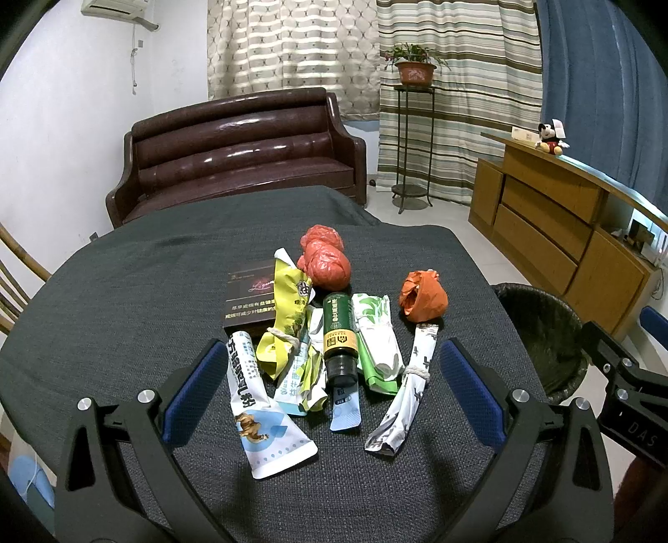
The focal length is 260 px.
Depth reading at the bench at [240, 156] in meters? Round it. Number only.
1.7

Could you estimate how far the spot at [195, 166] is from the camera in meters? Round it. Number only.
1.7

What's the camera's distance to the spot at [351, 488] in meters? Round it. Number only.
0.1

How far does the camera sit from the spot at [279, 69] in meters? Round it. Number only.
1.7

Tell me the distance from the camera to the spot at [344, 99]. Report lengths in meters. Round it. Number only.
1.9

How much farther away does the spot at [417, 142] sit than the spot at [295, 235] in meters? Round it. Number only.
1.5

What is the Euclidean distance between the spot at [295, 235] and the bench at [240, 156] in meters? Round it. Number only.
1.8

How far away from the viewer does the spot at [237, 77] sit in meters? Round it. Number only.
1.7

